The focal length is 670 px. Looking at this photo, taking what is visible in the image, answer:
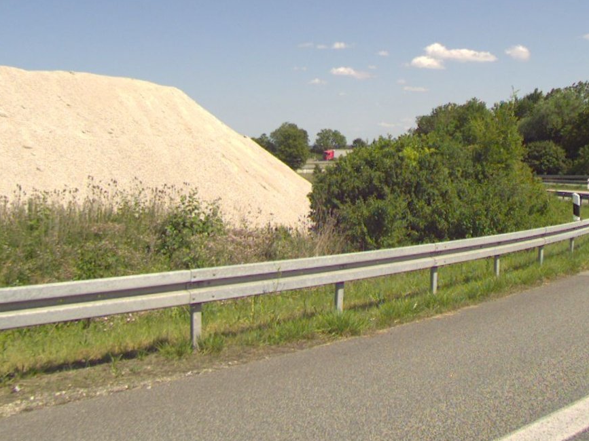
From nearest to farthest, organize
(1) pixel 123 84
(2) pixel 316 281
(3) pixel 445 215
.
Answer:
1. (2) pixel 316 281
2. (3) pixel 445 215
3. (1) pixel 123 84

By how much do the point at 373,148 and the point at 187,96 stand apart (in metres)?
17.3

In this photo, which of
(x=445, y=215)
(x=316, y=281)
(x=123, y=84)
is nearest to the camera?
(x=316, y=281)

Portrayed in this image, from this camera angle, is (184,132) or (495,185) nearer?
(495,185)

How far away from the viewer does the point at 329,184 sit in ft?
76.0

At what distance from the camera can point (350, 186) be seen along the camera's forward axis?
2258 cm

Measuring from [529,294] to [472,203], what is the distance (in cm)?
809

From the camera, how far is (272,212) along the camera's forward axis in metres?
34.6

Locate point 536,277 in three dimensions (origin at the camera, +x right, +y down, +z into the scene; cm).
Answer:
(380, 85, 1060)

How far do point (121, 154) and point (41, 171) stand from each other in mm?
4478

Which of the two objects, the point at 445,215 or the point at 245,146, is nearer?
the point at 445,215

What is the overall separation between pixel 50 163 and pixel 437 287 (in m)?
24.4

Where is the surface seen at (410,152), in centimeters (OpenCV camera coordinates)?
(415, -236, 2395)

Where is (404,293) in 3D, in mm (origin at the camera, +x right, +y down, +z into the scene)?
(1577, 997, 9722)

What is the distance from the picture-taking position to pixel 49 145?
3132cm

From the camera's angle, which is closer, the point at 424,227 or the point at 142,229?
the point at 142,229

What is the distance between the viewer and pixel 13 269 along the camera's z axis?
546 inches

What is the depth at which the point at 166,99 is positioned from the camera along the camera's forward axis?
131ft

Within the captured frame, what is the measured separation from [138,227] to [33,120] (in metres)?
18.8

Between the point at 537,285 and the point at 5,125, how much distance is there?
91.4ft

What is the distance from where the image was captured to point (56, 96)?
3520 cm

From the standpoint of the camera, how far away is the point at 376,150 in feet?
88.6

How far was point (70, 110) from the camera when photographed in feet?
114
